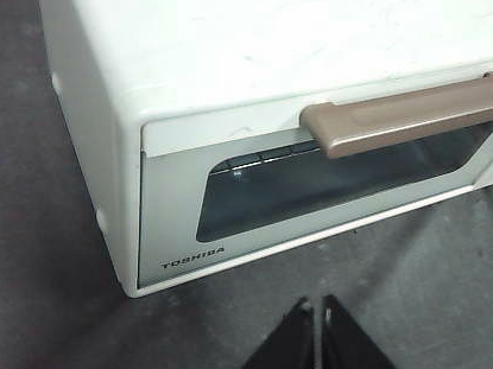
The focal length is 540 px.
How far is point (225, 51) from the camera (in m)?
0.238
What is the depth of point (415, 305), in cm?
43.4
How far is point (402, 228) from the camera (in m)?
0.477
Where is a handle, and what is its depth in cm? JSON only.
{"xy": [346, 129], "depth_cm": 24.9}
